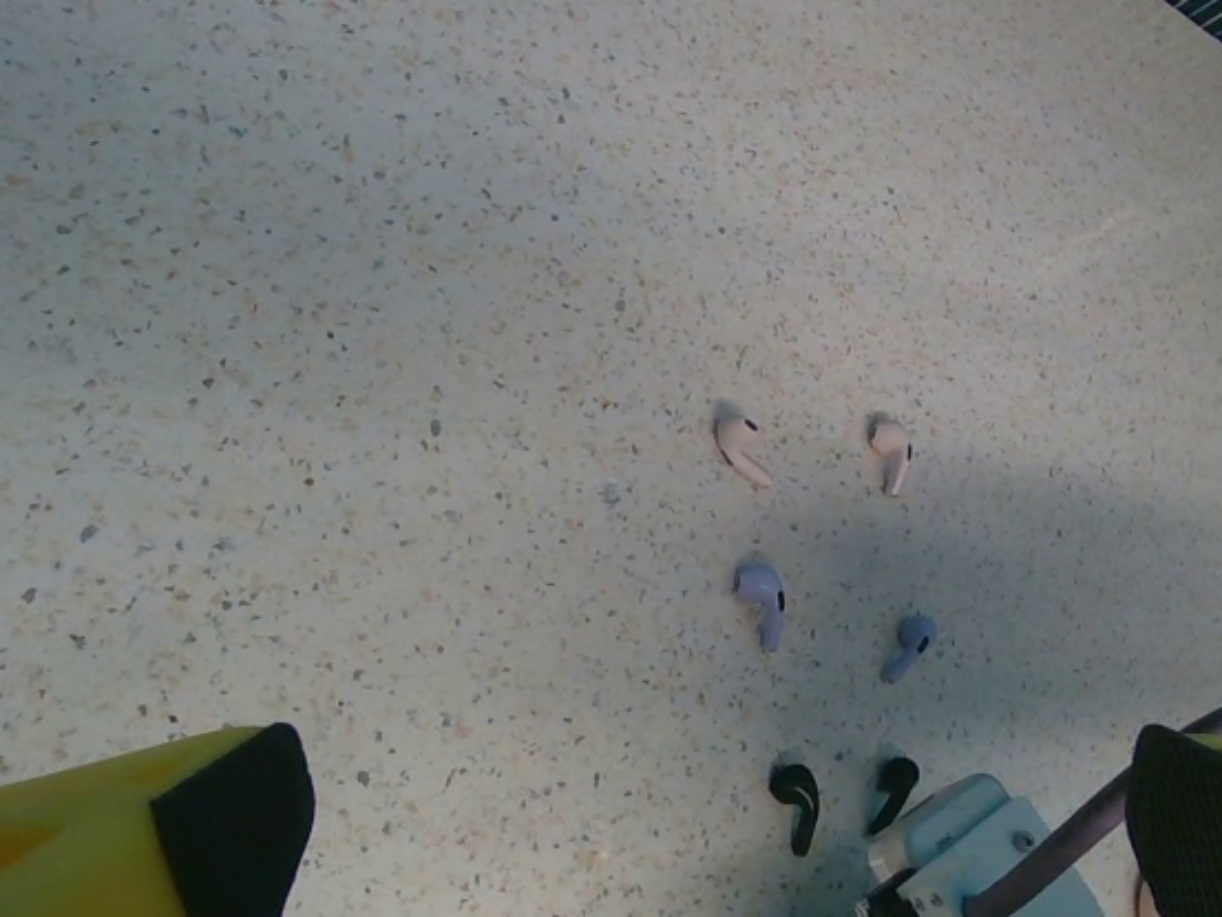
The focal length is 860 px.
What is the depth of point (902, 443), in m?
0.369
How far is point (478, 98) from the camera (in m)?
0.303
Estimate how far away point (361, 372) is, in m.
0.264
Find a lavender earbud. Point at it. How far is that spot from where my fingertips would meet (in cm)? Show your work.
Where the fingertips would meet: pixel (718, 774), depth ≈ 9.3 cm
Lavender earbud: pixel (759, 582), depth ≈ 31.9 cm
Forward = object depth - fingertip depth = 31.9 - 9.3 = 22.6 cm
Right of the fingertips ≈ 1.8 cm
Down from the fingertips ≈ 1.2 cm
Straight-line distance = √(forward² + right² + down²) = √(22.6² + 1.8² + 1.2²) = 22.7 cm
